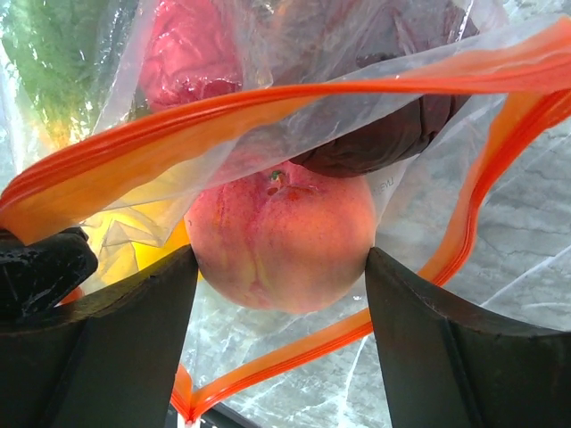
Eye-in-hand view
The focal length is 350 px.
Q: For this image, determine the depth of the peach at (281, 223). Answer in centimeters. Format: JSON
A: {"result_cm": 12.3}
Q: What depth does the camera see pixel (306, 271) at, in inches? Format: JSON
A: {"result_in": 5.0}
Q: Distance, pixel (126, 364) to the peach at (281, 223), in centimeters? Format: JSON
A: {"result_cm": 6.2}
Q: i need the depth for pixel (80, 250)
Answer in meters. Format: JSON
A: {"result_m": 0.083}
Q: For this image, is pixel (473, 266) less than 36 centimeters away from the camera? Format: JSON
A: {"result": true}
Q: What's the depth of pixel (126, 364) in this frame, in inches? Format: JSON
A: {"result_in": 3.4}
